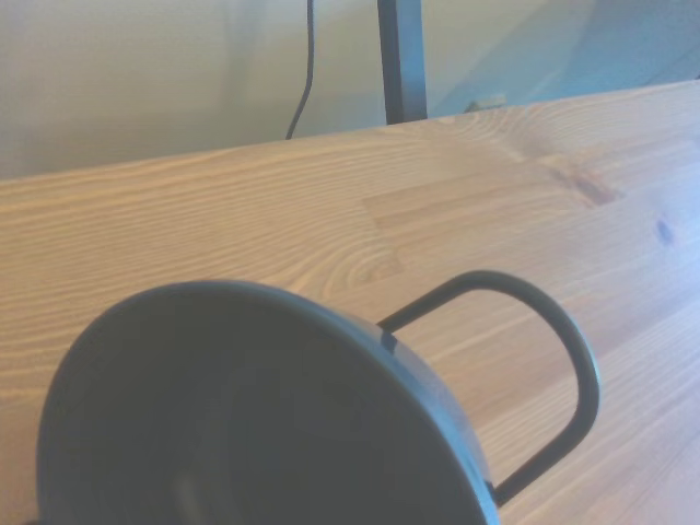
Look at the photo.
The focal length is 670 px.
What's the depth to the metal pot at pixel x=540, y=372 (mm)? 336 mm
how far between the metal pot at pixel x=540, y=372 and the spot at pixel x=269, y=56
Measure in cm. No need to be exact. 53 cm
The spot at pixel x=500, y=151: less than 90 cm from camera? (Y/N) Y
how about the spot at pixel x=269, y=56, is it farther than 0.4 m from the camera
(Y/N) Y
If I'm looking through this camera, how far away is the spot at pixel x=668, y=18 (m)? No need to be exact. 1.19 m
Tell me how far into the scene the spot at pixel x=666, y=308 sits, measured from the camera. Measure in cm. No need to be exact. 41 cm
